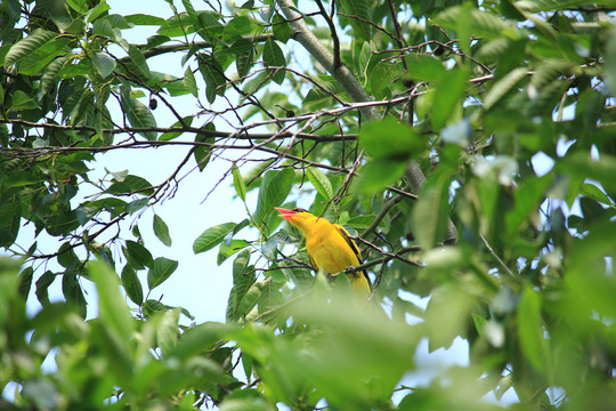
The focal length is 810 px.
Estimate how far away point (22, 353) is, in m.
0.67
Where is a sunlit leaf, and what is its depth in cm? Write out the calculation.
Pixel: (212, 236)
Edges: (193, 250), (235, 223)
Span in pixels = √((235 − 193)² + (250 − 223)²) = 50 px
Actual span ≈ 7.0 cm
Distance = focal length × actual span ÷ span in pixels = 810 × 7.0 ÷ 50 = 113.4 cm
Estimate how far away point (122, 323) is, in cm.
68.1
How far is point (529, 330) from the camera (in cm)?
67.3
